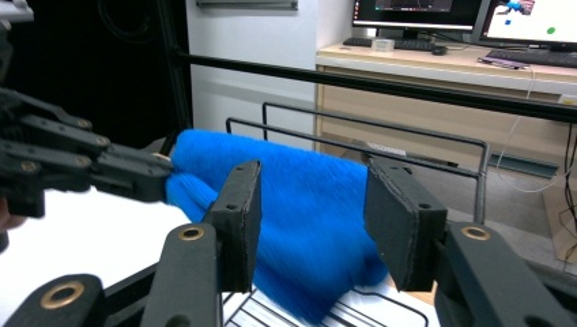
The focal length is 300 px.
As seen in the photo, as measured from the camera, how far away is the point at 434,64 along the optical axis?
118.2 cm

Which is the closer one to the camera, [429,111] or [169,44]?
[429,111]

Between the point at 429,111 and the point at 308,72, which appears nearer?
the point at 308,72

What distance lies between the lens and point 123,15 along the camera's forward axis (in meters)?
1.449

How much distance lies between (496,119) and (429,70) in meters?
0.321

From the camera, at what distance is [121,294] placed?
0.063 metres

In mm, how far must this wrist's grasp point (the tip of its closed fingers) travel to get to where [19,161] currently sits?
149

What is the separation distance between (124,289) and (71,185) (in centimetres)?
13.3

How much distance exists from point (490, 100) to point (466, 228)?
974 mm

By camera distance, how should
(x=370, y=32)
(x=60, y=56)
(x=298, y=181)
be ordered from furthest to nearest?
1. (x=370, y=32)
2. (x=60, y=56)
3. (x=298, y=181)

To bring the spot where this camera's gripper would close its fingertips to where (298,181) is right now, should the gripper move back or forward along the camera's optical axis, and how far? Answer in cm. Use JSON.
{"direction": "forward", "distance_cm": 5.7}

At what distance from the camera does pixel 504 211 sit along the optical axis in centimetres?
151.5

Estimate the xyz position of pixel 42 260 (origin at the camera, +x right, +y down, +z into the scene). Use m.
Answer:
(-0.374, 0.149, 0.449)

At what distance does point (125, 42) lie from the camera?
4.969ft

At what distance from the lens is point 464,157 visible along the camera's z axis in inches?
50.44

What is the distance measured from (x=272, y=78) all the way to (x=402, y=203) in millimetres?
1627

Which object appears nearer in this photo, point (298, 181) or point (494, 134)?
point (298, 181)

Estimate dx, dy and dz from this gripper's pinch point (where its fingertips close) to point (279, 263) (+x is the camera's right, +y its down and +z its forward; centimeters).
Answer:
(-1.3, 4.6, 4.3)

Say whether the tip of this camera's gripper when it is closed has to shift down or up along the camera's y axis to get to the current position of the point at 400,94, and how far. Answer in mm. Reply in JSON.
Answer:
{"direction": "up", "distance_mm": 234}

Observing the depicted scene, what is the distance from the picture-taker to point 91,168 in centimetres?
16.9

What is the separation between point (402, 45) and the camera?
1.443m

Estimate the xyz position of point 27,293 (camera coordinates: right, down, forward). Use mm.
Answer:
(-354, 177, 401)

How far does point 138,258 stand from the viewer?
454 millimetres

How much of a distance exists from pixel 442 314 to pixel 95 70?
1.758 meters

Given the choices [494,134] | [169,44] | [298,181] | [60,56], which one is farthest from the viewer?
[169,44]

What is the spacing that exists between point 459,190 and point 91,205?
1.757 m

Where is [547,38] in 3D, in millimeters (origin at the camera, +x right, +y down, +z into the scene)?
(1082, -518, 1225)
